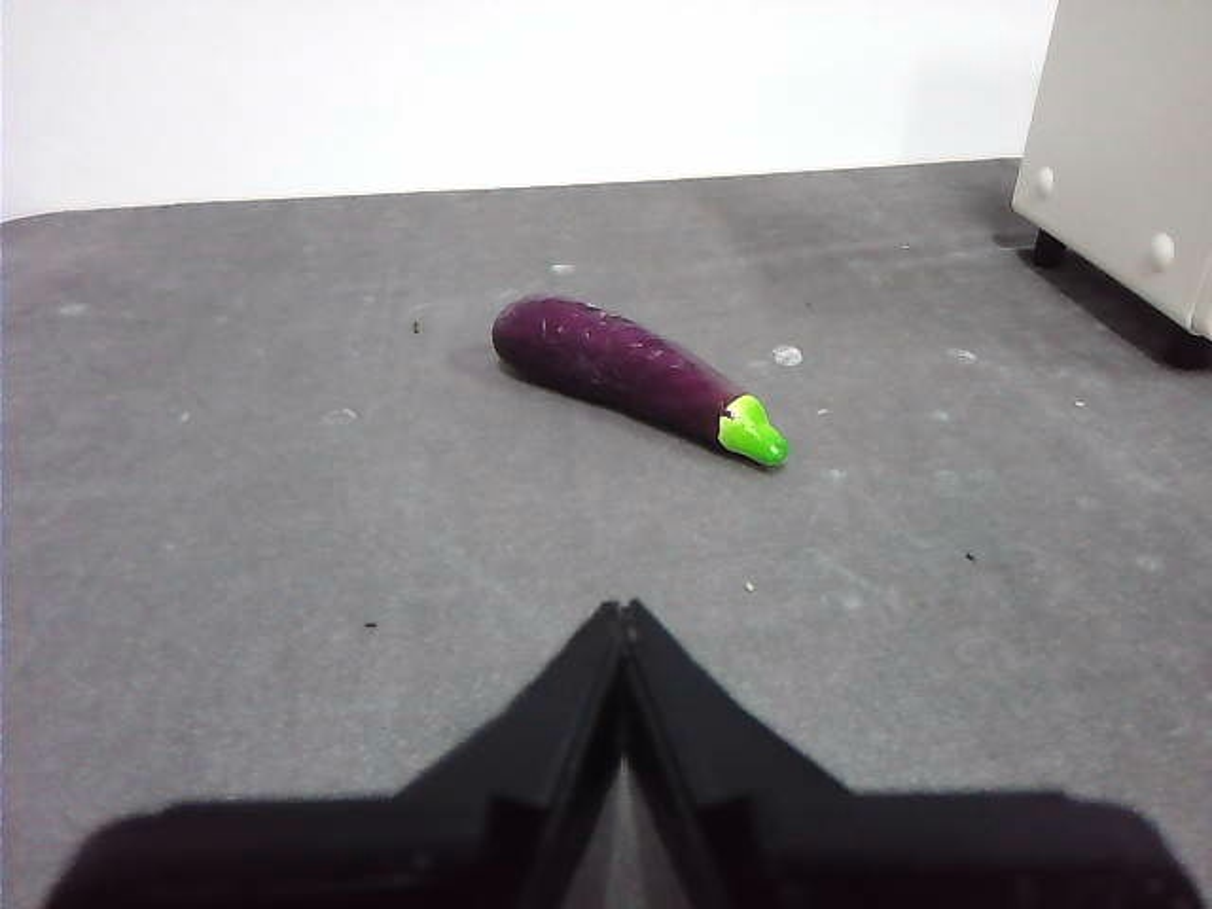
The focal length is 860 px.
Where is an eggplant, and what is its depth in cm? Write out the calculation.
Position in the image: (574, 349)
Edges: (632, 413), (660, 335)
Span in the image = √((660 − 632)² + (413 − 335)²) = 83 px
True span ≈ 3.8 cm
Depth = focal length × true span ÷ span in the image = 860 × 3.8 ÷ 83 = 39.4 cm
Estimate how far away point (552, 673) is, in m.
0.104
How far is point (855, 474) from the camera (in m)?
0.361
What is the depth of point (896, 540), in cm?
32.4
